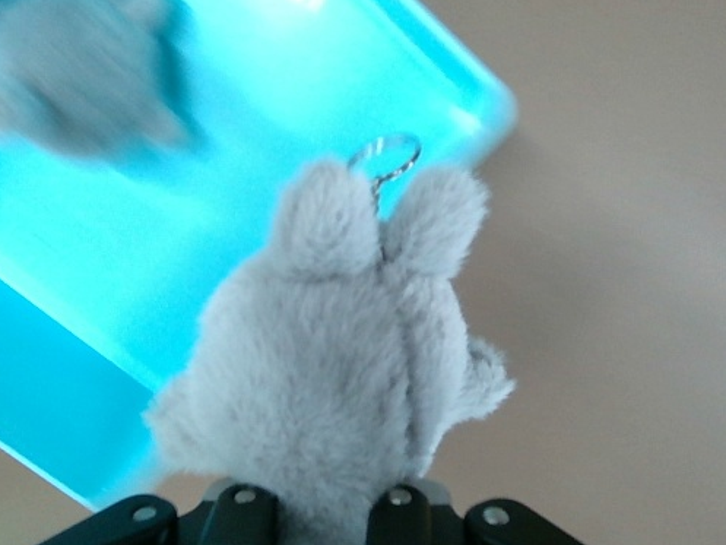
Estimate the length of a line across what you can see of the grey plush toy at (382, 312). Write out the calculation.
Actual size ≈ 8.1 cm
Opposite edges: (256, 483), (479, 183)
Size in the image = √((479 - 256)² + (483 - 183)²) = 374 px
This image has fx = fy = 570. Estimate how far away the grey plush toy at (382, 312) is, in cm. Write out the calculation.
Distance from the camera = focal length × actual size / size in the image = 570 × 8.1 / 374 = 12.3 cm
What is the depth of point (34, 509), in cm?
45.8
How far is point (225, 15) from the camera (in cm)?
32.3
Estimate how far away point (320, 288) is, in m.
0.121
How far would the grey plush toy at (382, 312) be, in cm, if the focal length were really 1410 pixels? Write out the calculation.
Distance from the camera = focal length × actual size / size in the image = 1410 × 8.1 / 374 = 30.5 cm
